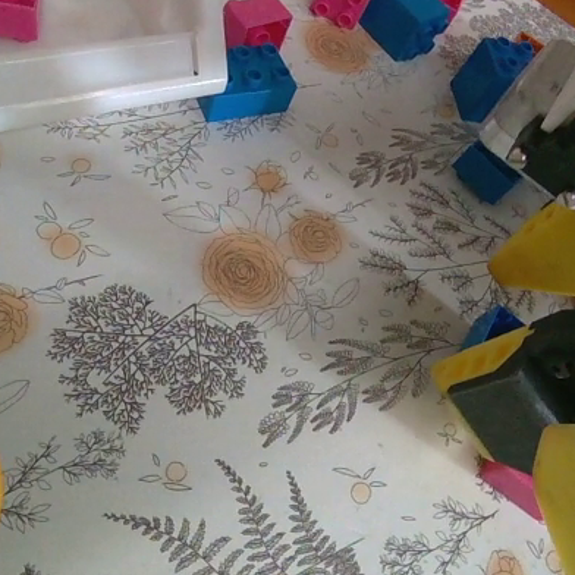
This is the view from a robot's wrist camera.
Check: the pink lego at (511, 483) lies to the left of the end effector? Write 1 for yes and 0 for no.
0
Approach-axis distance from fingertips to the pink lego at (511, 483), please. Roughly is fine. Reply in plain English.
For the fingertips to be even with the pink lego at (511, 483), the arm must advance 0.10 m.
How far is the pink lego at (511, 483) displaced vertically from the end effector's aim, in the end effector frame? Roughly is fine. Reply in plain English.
In the eye-in-hand camera, the up/down gap between the gripper's aim and the pink lego at (511, 483) is 0.12 m down.
